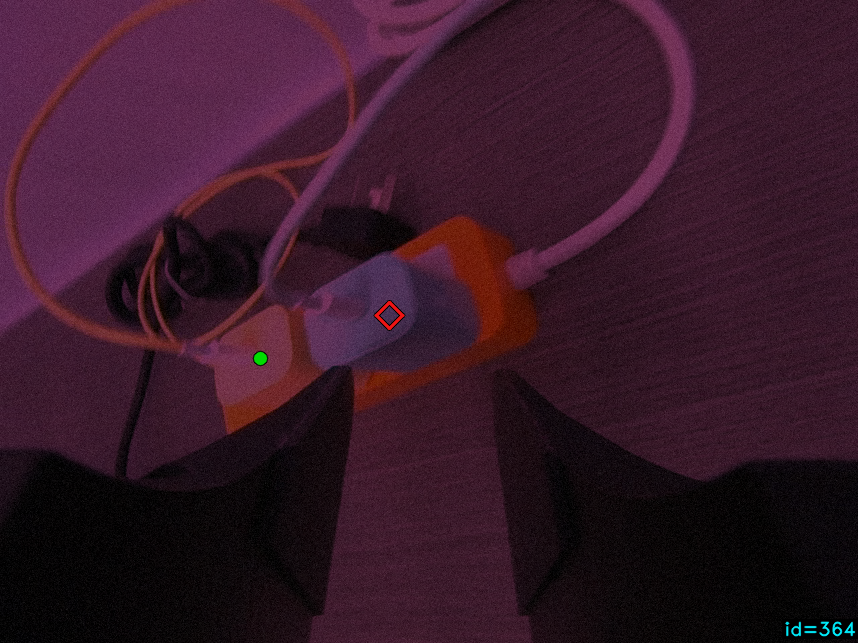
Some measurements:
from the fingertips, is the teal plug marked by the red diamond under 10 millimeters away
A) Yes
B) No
B)
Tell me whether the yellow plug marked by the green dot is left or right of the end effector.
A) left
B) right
A)
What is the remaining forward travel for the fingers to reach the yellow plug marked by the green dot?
23 millimeters
